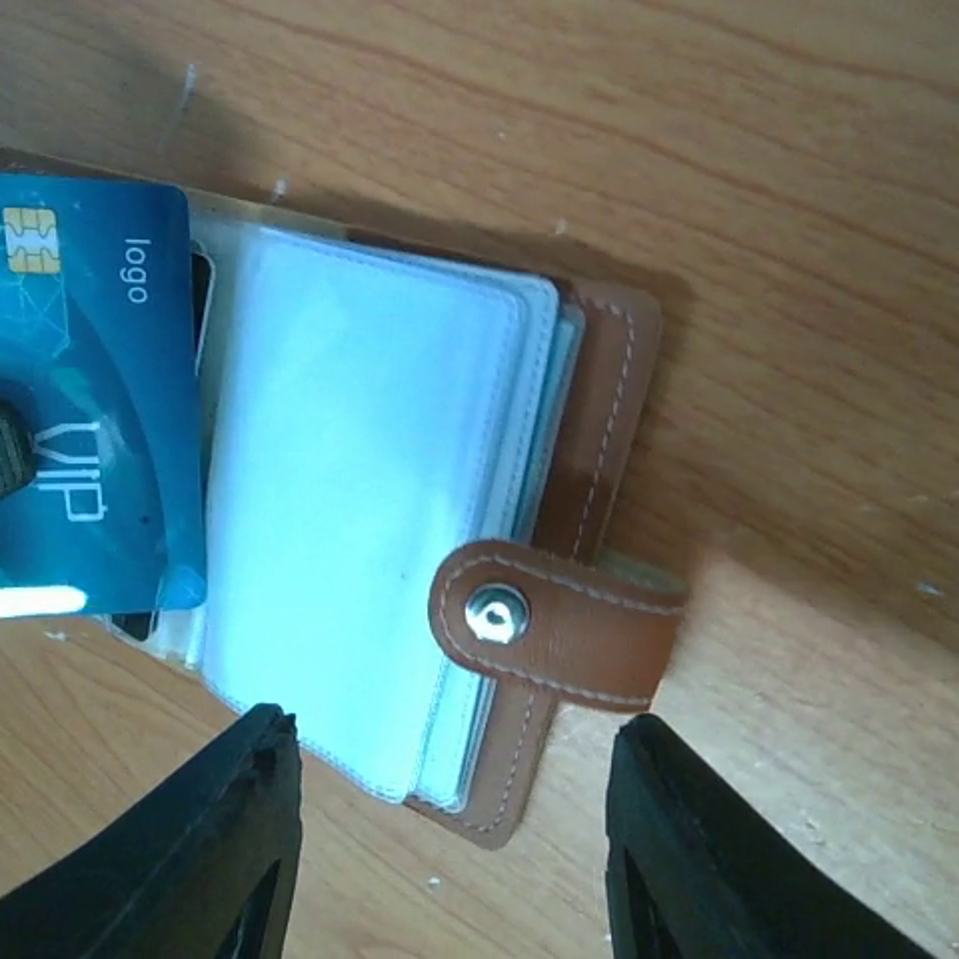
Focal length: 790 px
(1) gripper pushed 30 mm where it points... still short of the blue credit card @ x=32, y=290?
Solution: yes
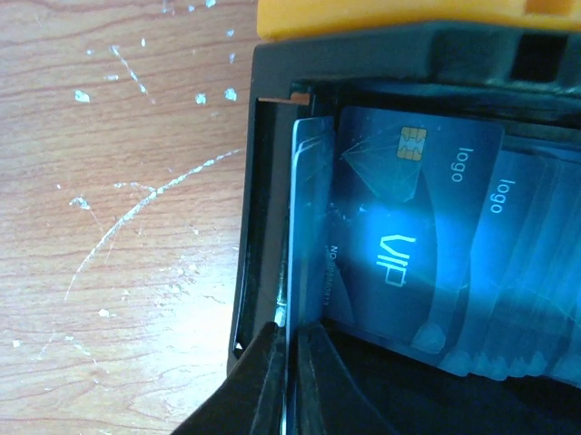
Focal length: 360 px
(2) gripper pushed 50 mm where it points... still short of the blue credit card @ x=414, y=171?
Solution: no
